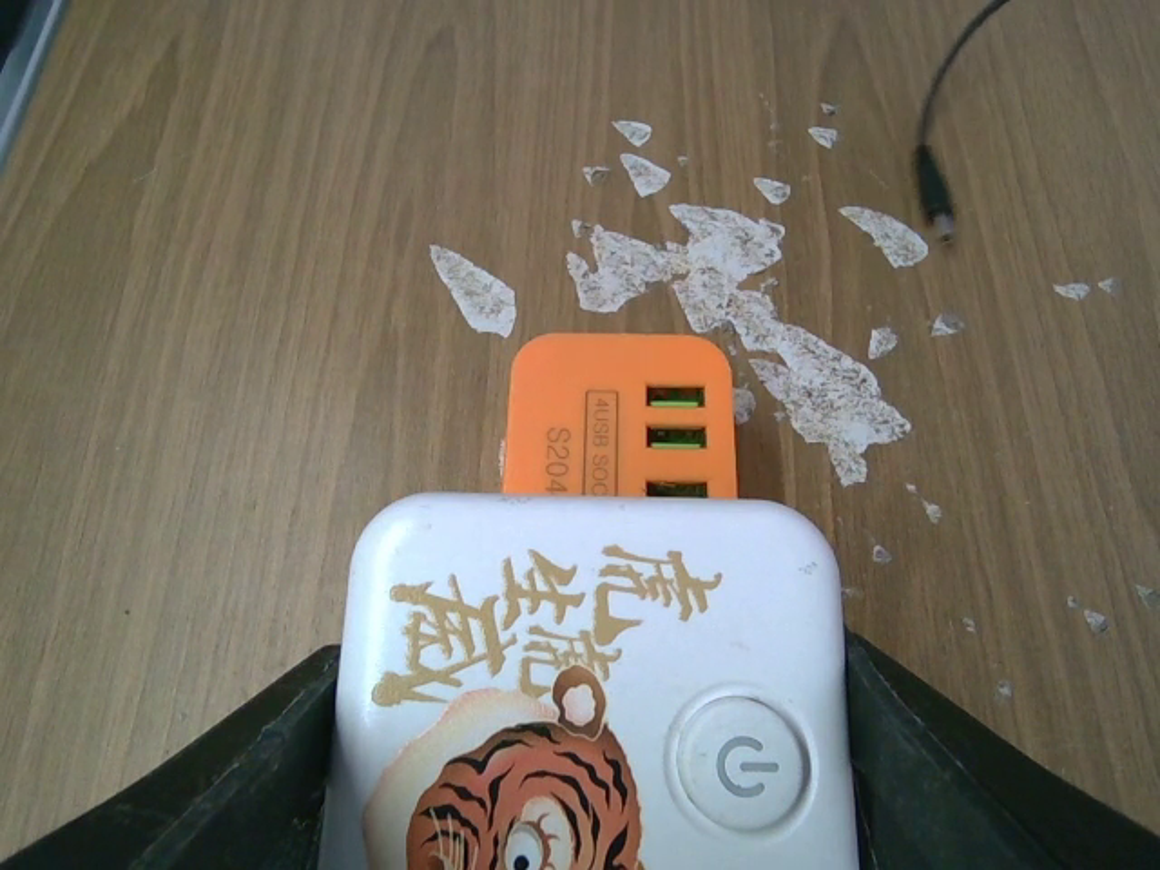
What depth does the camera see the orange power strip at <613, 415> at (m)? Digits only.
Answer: 0.152
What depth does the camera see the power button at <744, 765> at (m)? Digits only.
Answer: 0.072
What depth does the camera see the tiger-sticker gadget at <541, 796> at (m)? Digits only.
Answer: 0.071
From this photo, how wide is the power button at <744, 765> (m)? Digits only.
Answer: 0.013
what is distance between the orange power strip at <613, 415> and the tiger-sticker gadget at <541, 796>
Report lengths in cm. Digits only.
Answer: 9.1
